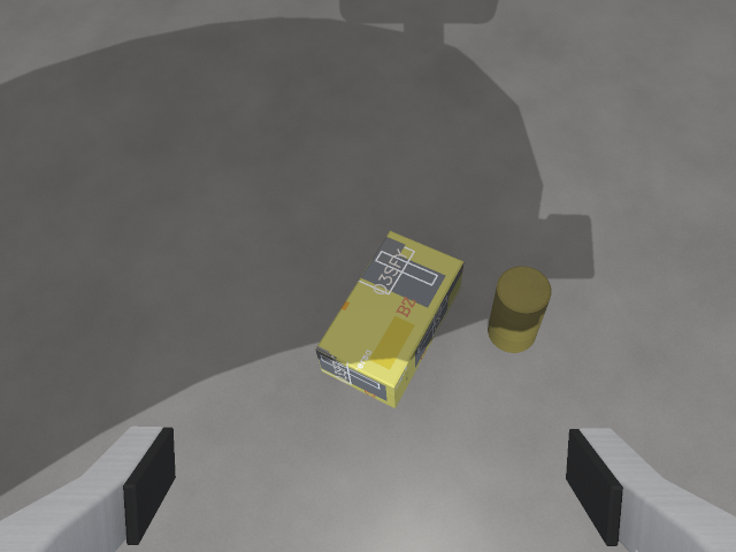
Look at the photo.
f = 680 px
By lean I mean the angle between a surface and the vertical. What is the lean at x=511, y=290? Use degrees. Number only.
90
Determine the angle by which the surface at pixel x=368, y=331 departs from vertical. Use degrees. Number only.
90
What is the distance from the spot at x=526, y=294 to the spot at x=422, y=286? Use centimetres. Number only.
4.6
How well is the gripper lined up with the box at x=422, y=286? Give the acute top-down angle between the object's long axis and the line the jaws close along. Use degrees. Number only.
61
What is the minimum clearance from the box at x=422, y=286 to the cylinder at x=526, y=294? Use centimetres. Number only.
1.9
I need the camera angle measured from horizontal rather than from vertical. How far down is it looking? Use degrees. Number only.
59
